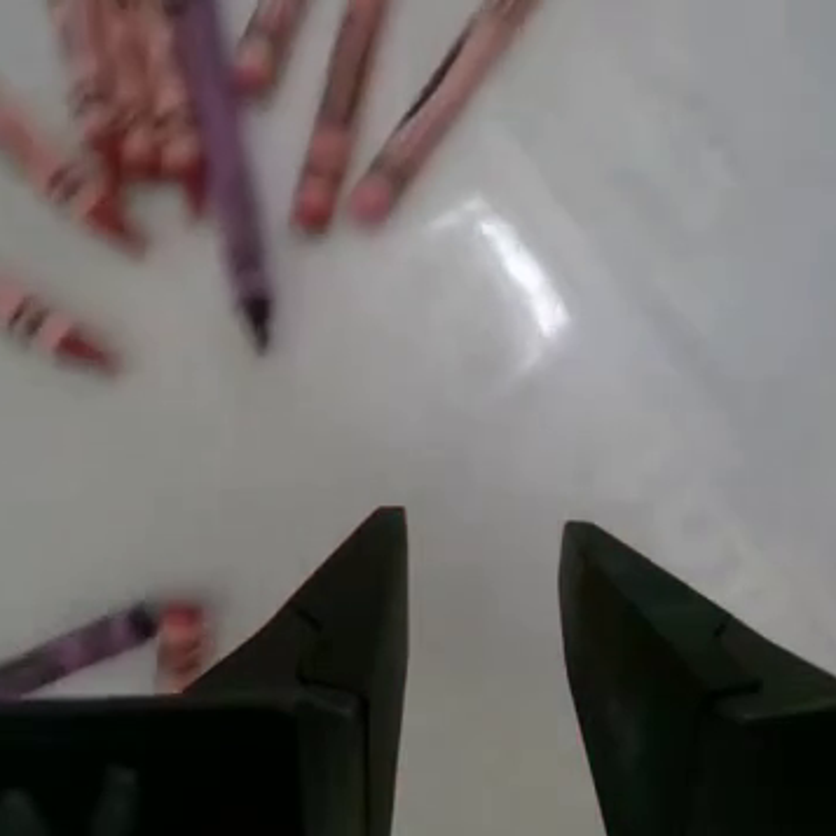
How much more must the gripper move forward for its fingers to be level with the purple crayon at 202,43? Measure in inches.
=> 3.7 in
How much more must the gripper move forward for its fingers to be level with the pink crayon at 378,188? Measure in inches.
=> 3.2 in
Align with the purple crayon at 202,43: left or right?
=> left
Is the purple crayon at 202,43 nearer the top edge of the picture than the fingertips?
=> yes
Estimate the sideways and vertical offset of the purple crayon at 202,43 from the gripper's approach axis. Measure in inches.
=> left 2.3 in, then up 3.0 in
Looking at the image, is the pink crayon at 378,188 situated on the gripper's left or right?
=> left
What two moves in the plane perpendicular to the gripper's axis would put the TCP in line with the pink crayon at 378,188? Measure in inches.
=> left 0.8 in, then up 1.8 in
